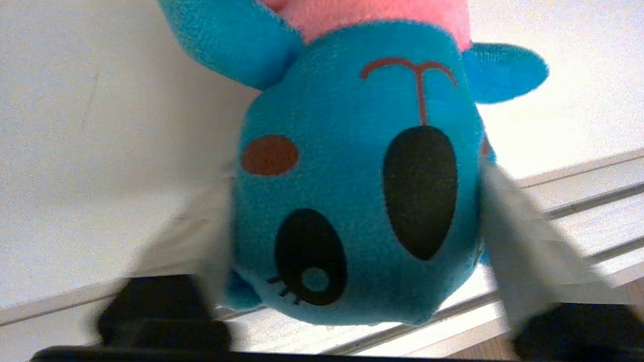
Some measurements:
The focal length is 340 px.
Query: please estimate depth for pixel <629, 202>
Answer in millimetres.
Result: 264 mm.
Query: Tell me the distance between the camera and pixel <173, 81>. Answer in millimetres.
Result: 181 mm.
Query: does the camera sit more than 76 mm from pixel <21, 261>
Result: Yes.
Query: Please report how much more distance separates the camera from pixel <275, 328> than from pixel <262, 160>. Answer in millimetres.
Result: 94 mm.
Query: Is pixel <416, 178> more remote from the camera than pixel <174, 139>?
Result: No.
Query: How far is pixel <275, 328> located from pixel <174, 139>? Answer in millimetres.
Result: 124 mm.
Query: How long would a straight line from pixel <416, 178> to pixel <173, 81> be? Answer in millimetres.
Result: 146 mm.
